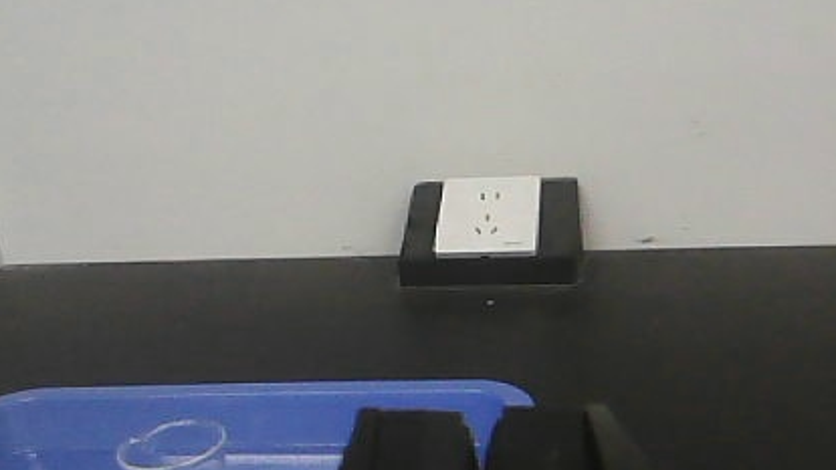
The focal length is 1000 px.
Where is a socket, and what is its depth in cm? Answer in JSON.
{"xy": [487, 218], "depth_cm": 83.6}
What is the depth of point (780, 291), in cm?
74.7
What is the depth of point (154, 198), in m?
0.936
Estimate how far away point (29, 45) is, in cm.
91.4
